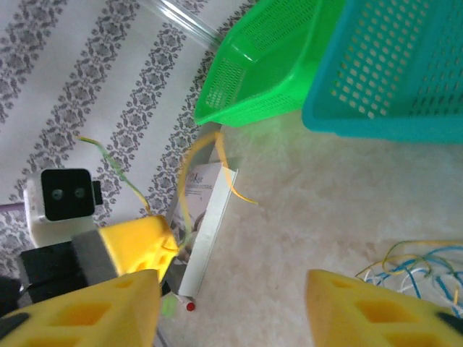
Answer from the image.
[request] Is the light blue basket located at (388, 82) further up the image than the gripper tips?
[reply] yes
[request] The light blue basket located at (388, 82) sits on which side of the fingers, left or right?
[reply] right
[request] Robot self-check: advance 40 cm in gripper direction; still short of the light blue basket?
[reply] no
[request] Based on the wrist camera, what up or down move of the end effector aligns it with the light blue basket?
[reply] up: 2.9 cm
